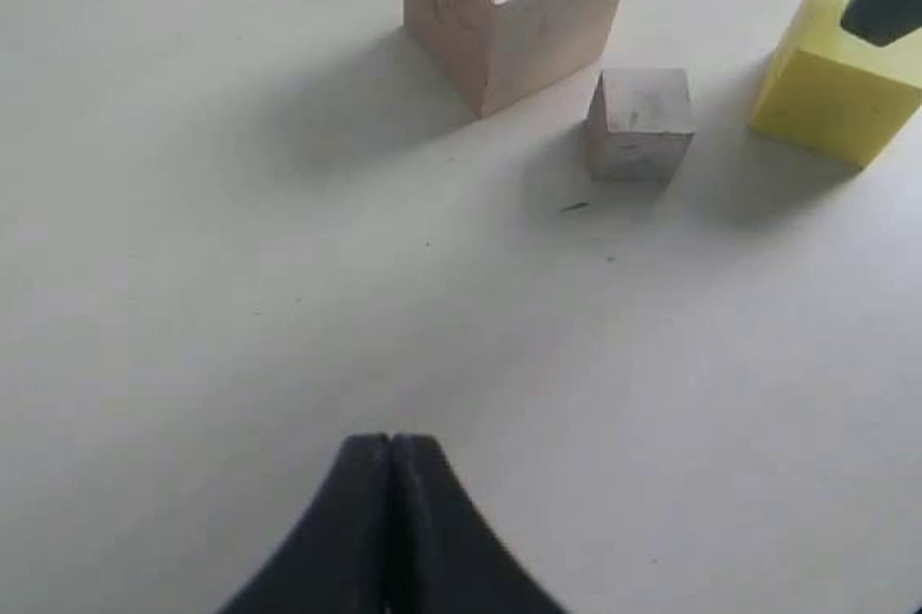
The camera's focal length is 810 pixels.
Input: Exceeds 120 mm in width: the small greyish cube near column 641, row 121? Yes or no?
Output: No
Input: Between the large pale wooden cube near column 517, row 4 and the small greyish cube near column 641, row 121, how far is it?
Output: The straight-line distance between the small greyish cube near column 641, row 121 and the large pale wooden cube near column 517, row 4 is 80 mm.
